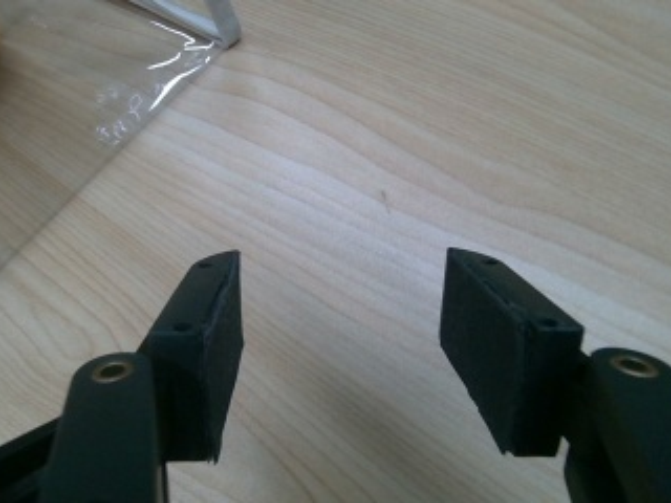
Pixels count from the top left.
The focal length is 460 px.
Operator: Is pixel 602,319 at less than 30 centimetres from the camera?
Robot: yes
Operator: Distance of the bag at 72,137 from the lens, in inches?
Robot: That's 7.2 inches.
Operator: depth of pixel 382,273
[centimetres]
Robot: The depth is 15.9 centimetres.
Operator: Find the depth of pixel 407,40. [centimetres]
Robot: It's about 20.6 centimetres away.
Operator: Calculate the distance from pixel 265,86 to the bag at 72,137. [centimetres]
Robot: About 8.4 centimetres, straight-line.
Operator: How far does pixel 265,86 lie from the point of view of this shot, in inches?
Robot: I'd estimate 7.7 inches.
